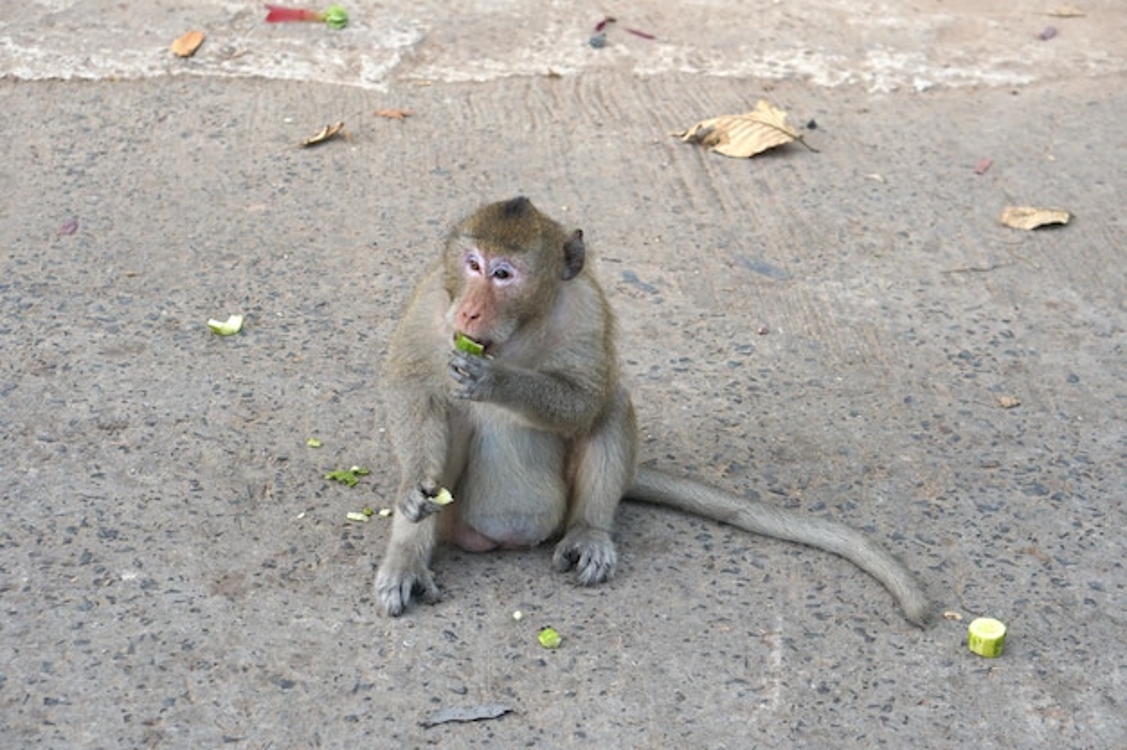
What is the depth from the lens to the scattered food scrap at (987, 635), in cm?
364.8
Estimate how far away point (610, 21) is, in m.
7.12
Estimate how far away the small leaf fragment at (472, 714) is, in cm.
336.7
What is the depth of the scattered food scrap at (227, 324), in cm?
499.2
